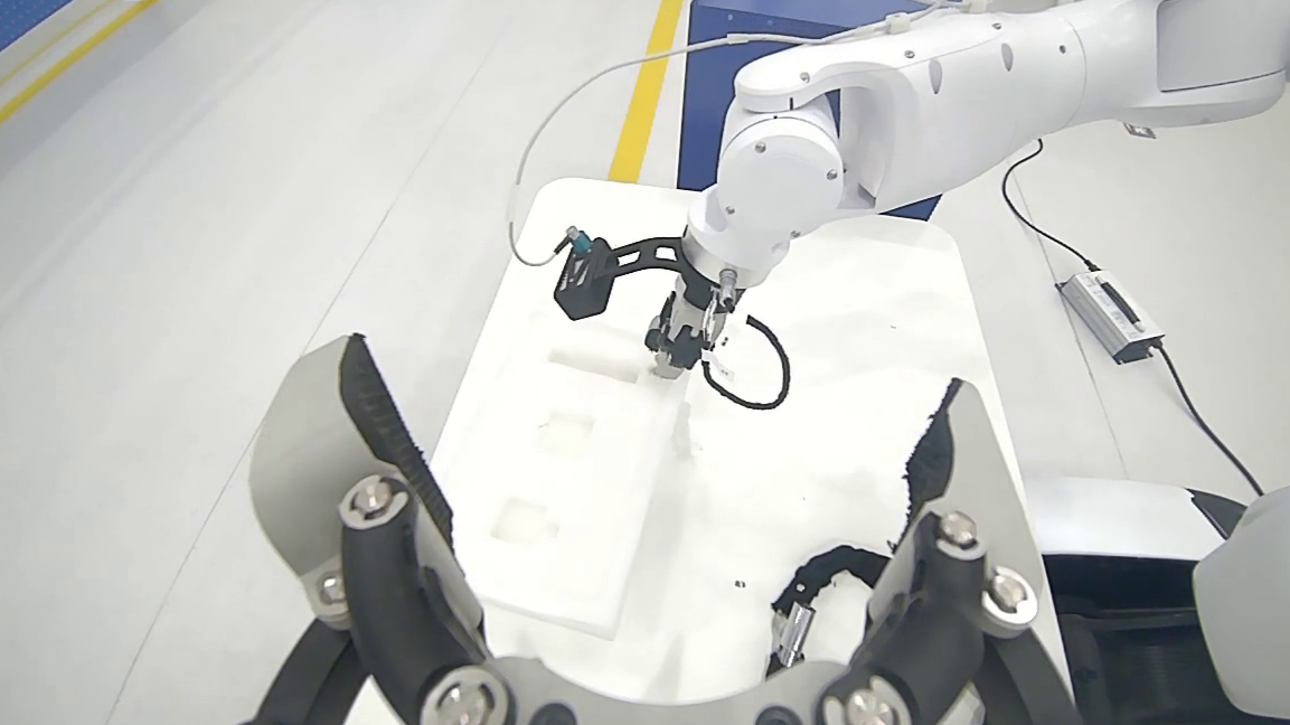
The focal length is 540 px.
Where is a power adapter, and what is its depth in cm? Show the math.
Position in the image: (1126, 331)
Edge pixels: (1078, 273), (1146, 356)
Apparent size = sqrt((1146 - 1078)^2 + (356 - 273)^2) = 107 px
True size: about 28.5 cm
Distance = focal length * true size / apparent size = 540 * 28.5 / 107 = 143.8 cm
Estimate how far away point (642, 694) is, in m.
0.417
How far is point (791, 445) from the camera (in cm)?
55.3
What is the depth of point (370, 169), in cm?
168.3
